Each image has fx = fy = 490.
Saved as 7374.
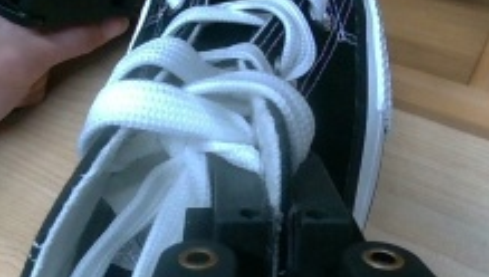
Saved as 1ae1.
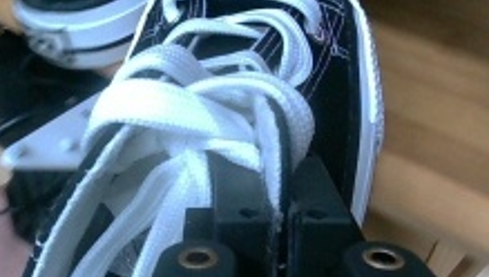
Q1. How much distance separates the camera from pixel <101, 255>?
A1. 11.3 centimeters

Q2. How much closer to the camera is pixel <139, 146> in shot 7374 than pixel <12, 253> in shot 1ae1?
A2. 18.3 centimeters

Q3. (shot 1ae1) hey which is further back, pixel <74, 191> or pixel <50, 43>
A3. Pixel <50, 43>

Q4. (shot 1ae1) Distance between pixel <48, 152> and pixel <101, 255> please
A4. 14.0 centimeters

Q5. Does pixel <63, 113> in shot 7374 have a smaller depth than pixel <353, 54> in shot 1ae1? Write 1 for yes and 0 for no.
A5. 0

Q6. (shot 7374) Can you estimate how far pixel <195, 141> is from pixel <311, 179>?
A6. 2.8 centimeters

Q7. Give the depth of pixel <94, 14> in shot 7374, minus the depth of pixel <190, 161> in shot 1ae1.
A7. 14.9 centimeters

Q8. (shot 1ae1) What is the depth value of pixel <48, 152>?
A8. 23.6 centimeters

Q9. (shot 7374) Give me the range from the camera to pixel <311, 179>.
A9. 9.5 centimeters

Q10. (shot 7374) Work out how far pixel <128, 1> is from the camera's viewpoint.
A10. 26.4 centimeters

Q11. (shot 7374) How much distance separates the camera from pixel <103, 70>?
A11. 30.9 centimeters

